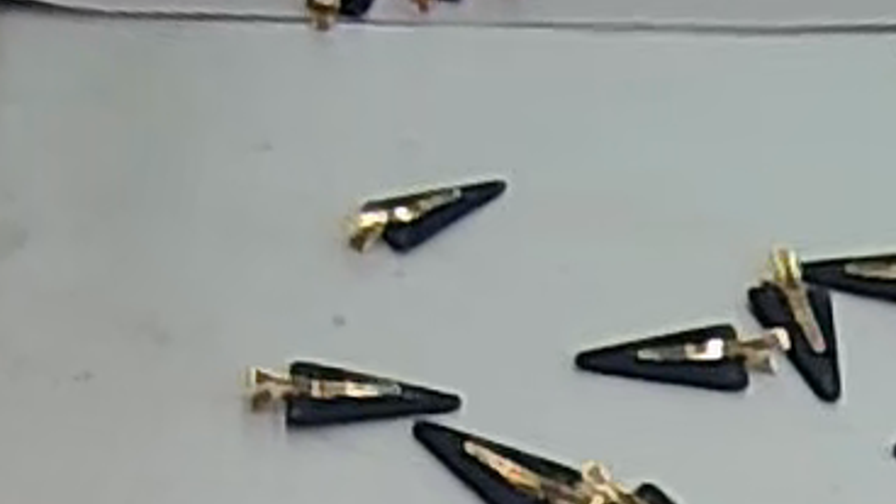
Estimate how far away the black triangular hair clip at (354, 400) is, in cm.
48.6
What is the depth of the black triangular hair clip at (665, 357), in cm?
49.9
